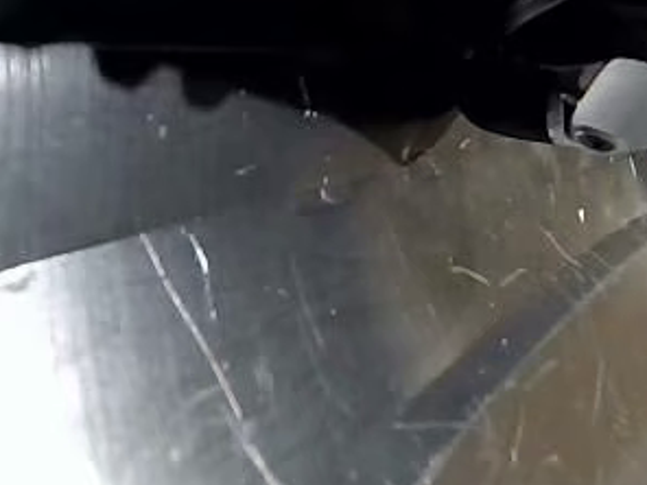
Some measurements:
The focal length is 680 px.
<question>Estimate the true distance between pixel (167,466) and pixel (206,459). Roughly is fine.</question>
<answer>7 mm</answer>
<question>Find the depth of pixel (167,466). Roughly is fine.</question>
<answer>129 mm</answer>
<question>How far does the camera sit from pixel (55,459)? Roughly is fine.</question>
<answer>122 mm</answer>
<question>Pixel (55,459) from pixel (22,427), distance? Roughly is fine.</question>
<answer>8 mm</answer>
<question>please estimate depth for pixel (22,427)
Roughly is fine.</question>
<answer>120 mm</answer>
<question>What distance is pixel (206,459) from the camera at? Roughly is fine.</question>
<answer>131 mm</answer>
